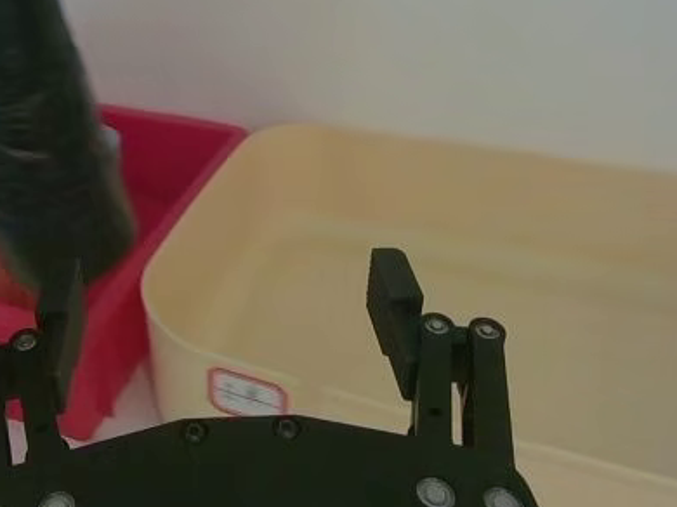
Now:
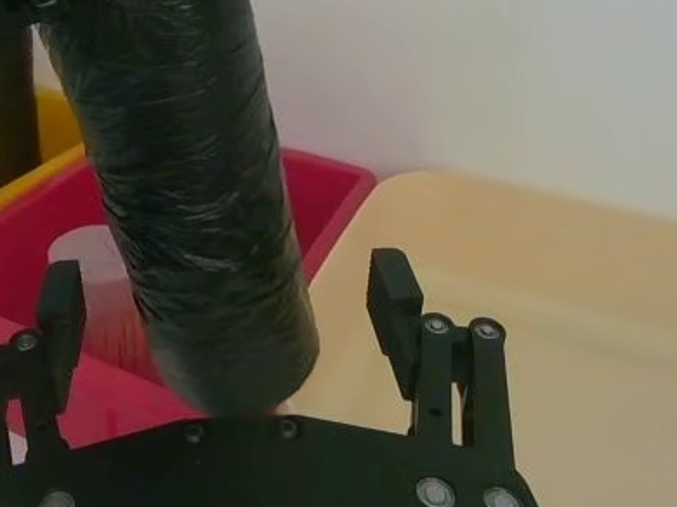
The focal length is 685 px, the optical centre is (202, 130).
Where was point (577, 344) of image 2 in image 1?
[426, 265]
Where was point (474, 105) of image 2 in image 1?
[327, 60]
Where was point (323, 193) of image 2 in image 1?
[197, 149]
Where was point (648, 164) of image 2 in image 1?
[473, 102]
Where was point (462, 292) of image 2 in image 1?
[329, 230]
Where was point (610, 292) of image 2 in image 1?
[452, 217]
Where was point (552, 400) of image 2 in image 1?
hidden
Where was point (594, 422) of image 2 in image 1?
hidden
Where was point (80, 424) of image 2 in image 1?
out of view
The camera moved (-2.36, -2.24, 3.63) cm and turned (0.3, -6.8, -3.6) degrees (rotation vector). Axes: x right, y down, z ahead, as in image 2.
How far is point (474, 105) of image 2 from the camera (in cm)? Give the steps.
Same point in image 1: (327, 60)
Lens distortion: small
With the camera's turn undone = (327, 60) rotated by (-0.3, 6.8, 3.6) degrees = (417, 72)
Parallax in x = 417 − 474 = -57 px
Pixels from centre = 417 − 202 = 215 px
Depth = (focal length × move right − pixels from centre × move ahead) ÷ parallax = (685 × (-2.36) − 215 × 3.63) ÷ (-57) = (-1616.6 − 780.45) ÷ (-57) = -2397.05 ÷ (-57) = 42.1 cm
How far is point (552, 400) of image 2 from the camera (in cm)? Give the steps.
Same point in image 1: hidden, so can't triangulate
Estimated depth ≈ 35.6 cm
